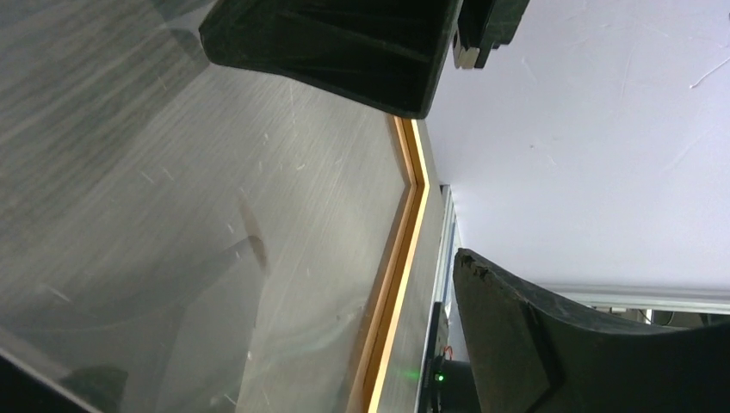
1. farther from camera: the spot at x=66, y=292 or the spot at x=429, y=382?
The spot at x=429, y=382.
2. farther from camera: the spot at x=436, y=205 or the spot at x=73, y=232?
The spot at x=436, y=205.
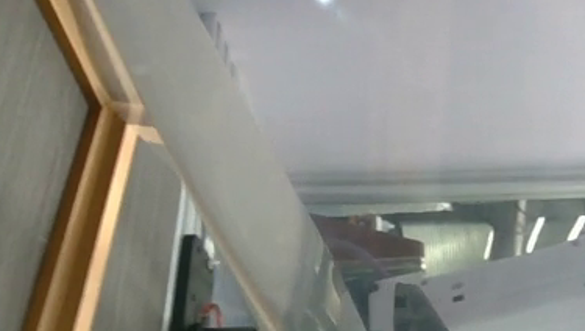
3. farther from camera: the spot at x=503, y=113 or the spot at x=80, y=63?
The spot at x=503, y=113.
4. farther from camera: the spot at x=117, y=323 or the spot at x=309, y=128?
The spot at x=309, y=128.
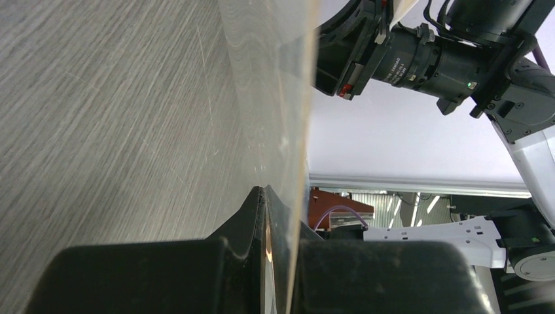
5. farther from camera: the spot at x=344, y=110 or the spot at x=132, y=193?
The spot at x=344, y=110.
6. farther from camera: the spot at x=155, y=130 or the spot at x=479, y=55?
The spot at x=479, y=55.
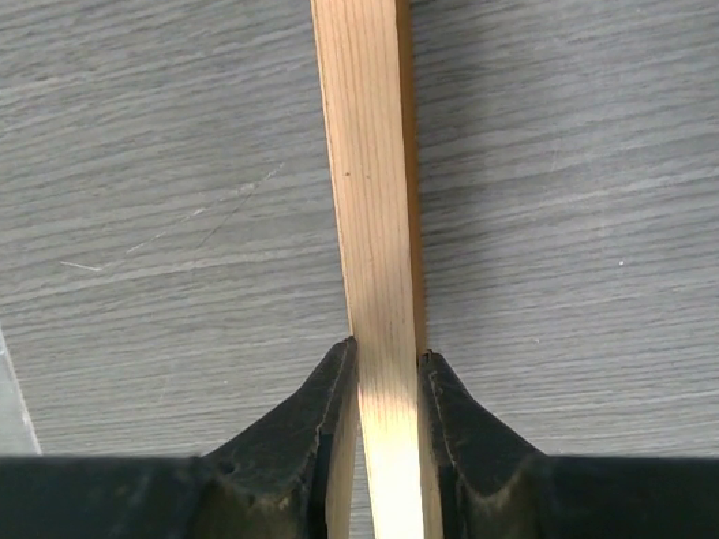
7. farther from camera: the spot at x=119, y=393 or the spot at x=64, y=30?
The spot at x=119, y=393.
